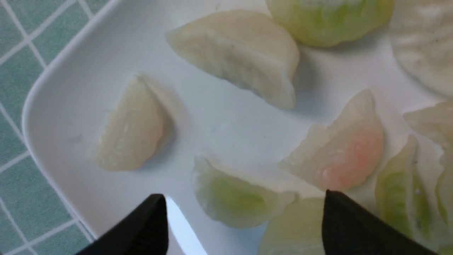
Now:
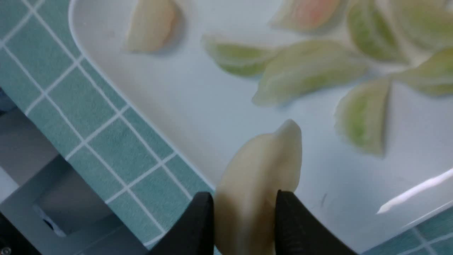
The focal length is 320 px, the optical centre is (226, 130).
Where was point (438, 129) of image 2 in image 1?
out of view
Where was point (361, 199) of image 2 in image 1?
out of view
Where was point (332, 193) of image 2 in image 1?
out of view
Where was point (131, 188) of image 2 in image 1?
out of view
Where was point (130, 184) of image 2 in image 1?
out of view
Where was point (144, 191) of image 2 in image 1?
out of view
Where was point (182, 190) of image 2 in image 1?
out of view
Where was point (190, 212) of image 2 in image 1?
on the gripper
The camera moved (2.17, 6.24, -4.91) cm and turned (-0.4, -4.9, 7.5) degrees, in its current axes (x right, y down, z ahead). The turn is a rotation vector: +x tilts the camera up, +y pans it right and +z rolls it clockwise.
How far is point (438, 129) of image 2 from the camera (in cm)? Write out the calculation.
Match in image 1: out of view, so can't triangulate
Depth by eye: about 19.6 cm
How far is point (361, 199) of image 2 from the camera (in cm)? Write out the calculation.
Match in image 1: out of view, so can't triangulate
Depth by eye: about 22.8 cm
